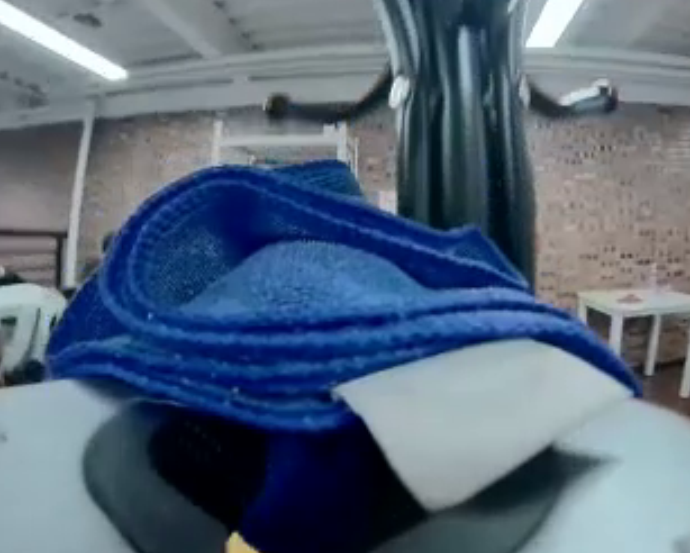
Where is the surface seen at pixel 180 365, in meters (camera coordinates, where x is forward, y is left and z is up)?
(0.070, 0.034, -0.020)

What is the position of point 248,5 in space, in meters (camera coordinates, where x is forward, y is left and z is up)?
(1.863, 0.715, 1.909)

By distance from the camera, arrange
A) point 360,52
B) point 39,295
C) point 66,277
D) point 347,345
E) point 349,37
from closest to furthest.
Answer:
point 347,345 < point 39,295 < point 360,52 < point 349,37 < point 66,277

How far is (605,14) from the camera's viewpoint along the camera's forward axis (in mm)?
1554

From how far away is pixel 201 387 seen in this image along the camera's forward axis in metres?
0.071

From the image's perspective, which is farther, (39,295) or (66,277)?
(66,277)

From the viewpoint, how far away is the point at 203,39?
182.4cm

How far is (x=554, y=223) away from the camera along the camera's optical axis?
229.5 centimetres

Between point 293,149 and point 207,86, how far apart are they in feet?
3.939

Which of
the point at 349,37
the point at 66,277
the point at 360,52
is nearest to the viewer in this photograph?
the point at 360,52

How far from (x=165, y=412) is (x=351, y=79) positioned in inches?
109.86

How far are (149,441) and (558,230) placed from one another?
2.769 meters

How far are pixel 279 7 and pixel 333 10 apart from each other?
1.340ft

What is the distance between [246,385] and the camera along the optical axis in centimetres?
7.1

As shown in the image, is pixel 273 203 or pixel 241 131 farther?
pixel 241 131

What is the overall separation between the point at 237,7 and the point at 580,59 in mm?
2548

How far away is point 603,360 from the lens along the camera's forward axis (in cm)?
7.6

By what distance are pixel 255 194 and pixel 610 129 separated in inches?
122.13

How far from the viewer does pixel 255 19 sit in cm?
203.7

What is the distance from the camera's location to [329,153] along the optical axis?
2366mm

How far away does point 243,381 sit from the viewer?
71 mm

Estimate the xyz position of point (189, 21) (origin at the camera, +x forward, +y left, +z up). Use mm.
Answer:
(1629, 1021, 1574)

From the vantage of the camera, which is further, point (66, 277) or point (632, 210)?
point (66, 277)
